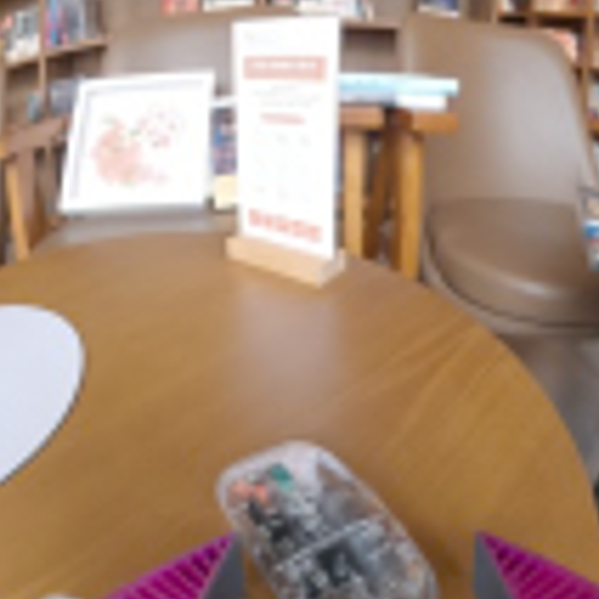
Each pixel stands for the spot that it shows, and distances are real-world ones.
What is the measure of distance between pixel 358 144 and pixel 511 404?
553 millimetres

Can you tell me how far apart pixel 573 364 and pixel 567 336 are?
774mm

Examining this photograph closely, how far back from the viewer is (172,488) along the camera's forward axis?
23.2cm

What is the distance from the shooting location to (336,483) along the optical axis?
0.20 m

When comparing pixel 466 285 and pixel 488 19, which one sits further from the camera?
pixel 488 19

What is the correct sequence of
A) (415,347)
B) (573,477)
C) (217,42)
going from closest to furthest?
(573,477), (415,347), (217,42)

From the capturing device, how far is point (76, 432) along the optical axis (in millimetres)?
267

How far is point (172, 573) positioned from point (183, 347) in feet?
0.76

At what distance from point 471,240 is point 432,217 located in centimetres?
12.3

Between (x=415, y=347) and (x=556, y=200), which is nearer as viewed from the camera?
(x=415, y=347)

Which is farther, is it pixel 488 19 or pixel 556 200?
pixel 488 19

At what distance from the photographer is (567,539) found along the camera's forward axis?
0.19m

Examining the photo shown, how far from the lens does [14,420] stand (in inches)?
10.68

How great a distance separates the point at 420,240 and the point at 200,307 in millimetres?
556

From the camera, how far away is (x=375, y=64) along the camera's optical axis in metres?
1.98

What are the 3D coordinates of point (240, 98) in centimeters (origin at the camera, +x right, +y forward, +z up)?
(-5.5, 40.3, 17.4)

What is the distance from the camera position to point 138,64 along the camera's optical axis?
945 mm

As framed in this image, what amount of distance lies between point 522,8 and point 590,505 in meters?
4.39

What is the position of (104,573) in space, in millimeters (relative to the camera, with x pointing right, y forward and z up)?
(-93, 187, -120)

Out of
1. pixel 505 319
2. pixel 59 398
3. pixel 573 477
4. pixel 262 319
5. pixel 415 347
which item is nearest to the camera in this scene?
pixel 573 477

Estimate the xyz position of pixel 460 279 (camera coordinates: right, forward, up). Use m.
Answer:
(0.240, 0.718, 0.033)

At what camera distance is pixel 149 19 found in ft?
3.11

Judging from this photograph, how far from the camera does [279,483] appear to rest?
0.21 metres
